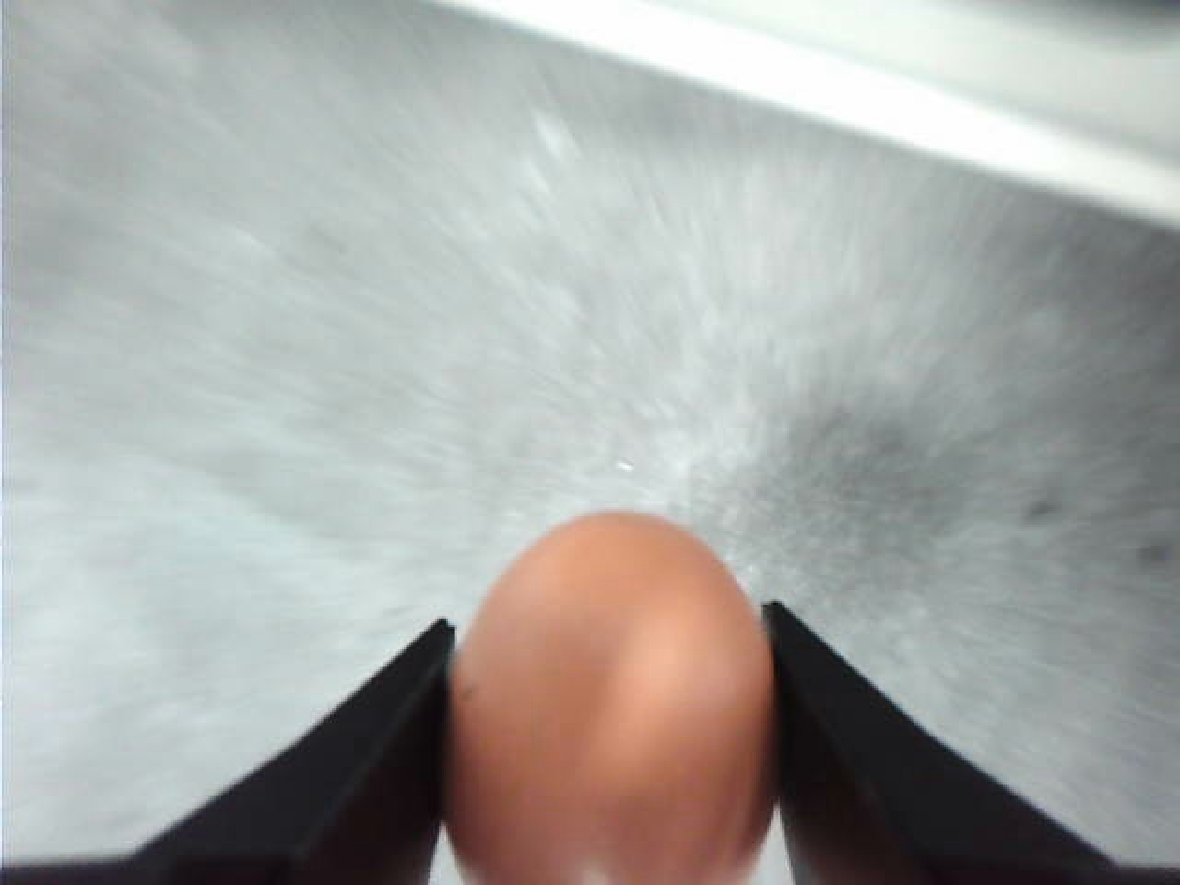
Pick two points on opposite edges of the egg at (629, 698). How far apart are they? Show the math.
Real size ≈ 3.8 cm
Opposite edges: (448, 698), (771, 698)
Size in pixels = 771 − 448 = 323 px
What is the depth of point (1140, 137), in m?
0.18
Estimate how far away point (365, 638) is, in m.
0.22
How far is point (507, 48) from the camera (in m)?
0.23
